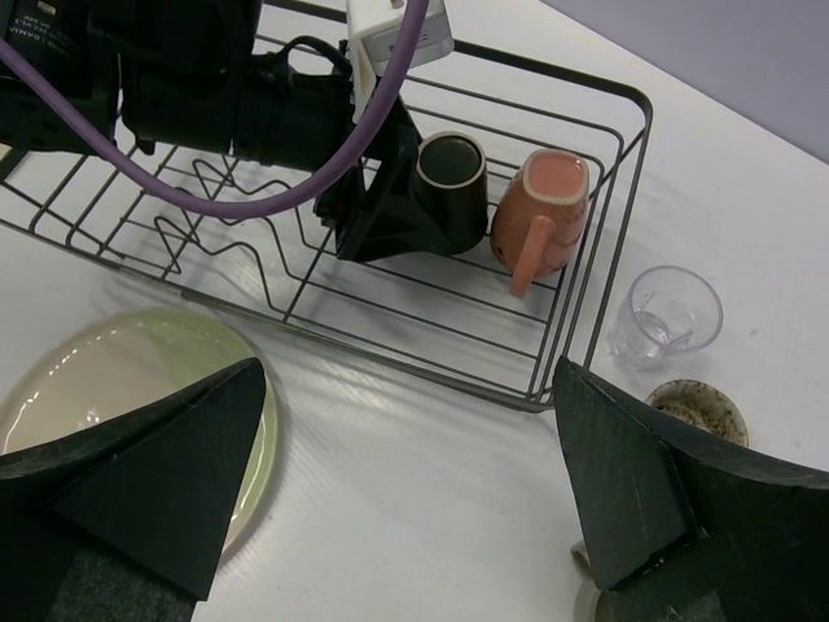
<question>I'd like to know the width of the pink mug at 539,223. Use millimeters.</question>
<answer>61 millimeters</answer>
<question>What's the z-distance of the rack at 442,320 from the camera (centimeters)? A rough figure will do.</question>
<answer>42 centimeters</answer>
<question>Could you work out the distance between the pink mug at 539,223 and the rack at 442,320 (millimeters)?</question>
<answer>119 millimeters</answer>
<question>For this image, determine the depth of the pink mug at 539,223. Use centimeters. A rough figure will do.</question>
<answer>34 centimeters</answer>
